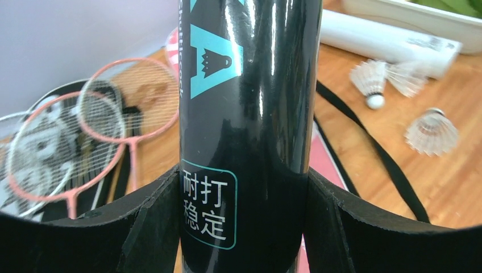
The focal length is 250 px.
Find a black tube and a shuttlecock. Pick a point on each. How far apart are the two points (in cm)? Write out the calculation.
Black tube: at (250, 39), depth ≈ 8.5 cm
Shuttlecock: at (432, 133), depth ≈ 35.7 cm
Offset across the image ≈ 27.5 cm
Depth offset = 35.7 - 8.5 = 27.2 cm
Total distance = sqrt(offset across the image^2 + depth offset^2) = sqrt(27.5^2 + 27.2^2) = 38.7 cm
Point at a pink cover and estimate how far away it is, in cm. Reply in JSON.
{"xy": [321, 163], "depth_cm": 37.2}
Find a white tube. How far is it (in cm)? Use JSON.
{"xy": [378, 41], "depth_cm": 45.8}
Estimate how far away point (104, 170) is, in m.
0.407
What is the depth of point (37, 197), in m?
0.385
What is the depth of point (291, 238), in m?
0.106
